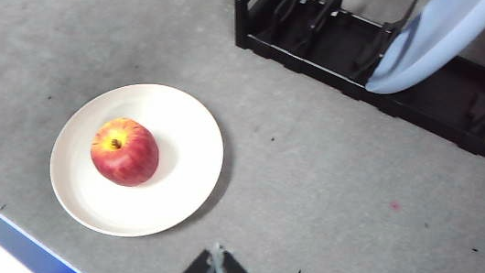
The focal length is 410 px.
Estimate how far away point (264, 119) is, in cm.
52.2
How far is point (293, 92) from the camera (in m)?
0.537
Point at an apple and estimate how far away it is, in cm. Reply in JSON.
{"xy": [123, 150], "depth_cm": 43.3}
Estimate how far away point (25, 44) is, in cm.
58.9
